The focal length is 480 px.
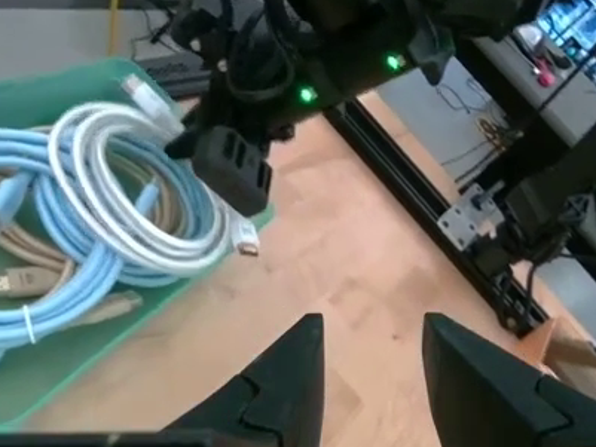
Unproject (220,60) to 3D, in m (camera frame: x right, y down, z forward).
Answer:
(-0.048, -0.103, 0.311)

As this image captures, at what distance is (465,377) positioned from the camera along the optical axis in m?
0.078

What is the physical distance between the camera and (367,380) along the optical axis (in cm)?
43.8

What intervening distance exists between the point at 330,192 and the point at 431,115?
2.705 metres

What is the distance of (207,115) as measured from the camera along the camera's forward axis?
343 mm

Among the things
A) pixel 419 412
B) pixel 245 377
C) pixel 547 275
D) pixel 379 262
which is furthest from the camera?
pixel 547 275

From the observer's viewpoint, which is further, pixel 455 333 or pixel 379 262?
pixel 379 262

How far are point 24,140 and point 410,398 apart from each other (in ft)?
1.263

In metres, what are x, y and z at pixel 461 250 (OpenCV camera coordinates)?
(0.219, 0.036, 0.631)

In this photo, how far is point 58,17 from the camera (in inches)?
72.34

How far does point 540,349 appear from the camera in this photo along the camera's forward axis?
55.0cm

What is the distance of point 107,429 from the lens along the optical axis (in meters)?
0.304

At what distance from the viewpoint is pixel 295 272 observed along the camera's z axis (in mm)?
471

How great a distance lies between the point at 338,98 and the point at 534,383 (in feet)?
0.884

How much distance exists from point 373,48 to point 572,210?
383 millimetres

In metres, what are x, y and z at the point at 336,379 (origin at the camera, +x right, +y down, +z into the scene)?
(0.035, 0.139, 0.420)

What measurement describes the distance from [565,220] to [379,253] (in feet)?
0.715

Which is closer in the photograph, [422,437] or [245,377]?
[245,377]

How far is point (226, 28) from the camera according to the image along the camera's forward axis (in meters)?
0.296

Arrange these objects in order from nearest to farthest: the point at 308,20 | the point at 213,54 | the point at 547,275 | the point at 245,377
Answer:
1. the point at 245,377
2. the point at 308,20
3. the point at 213,54
4. the point at 547,275

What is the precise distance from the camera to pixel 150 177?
0.411m

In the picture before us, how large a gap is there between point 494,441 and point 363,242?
0.492 meters

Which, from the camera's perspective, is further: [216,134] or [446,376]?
[216,134]
